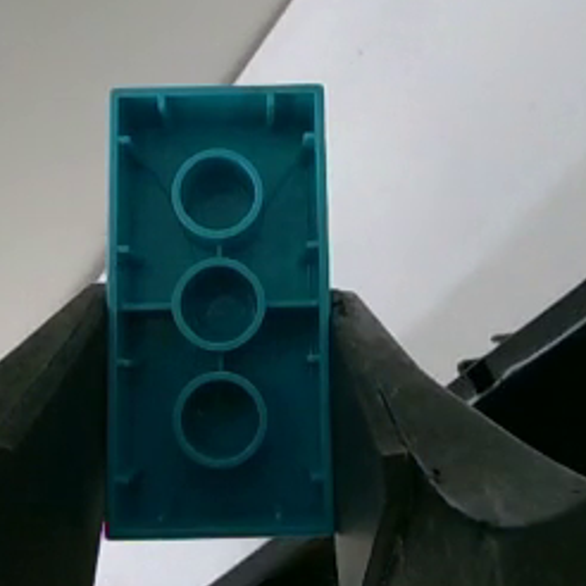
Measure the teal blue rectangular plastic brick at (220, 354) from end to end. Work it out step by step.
Physical span ≈ 6.2 cm
Endpoints: (220, 89), (220, 534)
Apparent span = 534 - 89 = 445 px
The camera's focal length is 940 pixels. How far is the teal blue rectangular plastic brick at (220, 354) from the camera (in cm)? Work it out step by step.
Distance from the camera = focal length × physical span / apparent span = 940 × 6.2 / 445 = 13.1 cm
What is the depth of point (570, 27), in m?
0.319
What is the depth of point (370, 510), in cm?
8.6
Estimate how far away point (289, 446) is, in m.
0.128
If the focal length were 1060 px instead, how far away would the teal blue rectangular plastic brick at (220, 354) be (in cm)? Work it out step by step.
Distance from the camera = focal length × physical span / apparent span = 1060 × 6.2 / 445 = 14.8 cm
